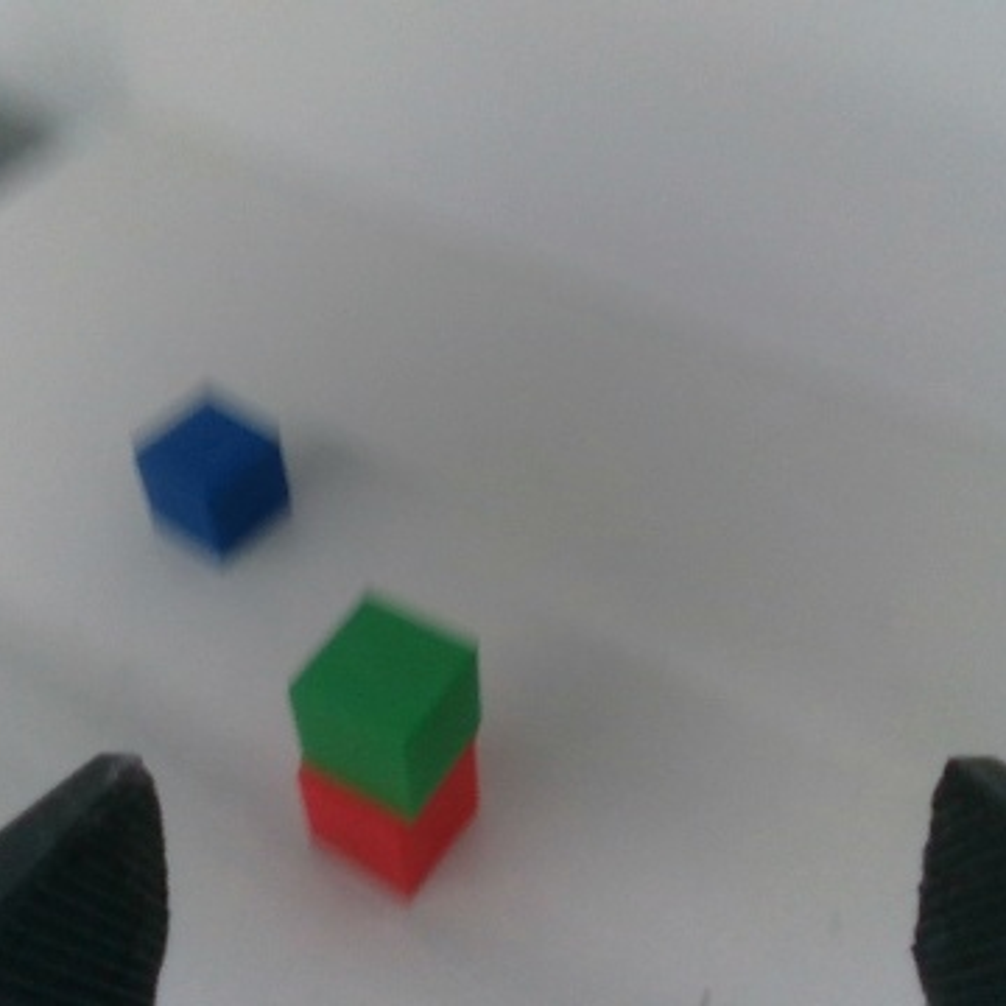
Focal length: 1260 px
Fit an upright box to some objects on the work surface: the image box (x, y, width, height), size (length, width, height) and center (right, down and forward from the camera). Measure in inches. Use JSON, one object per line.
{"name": "red cube", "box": [299, 743, 179, 154], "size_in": [2.7, 1.4, 2.3], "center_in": [-1.7, 5.1, 19.5]}
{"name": "blue cube", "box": [137, 394, 154, 168], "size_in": [2.2, 2.1, 2.2], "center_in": [-5.5, -0.1, 24.4]}

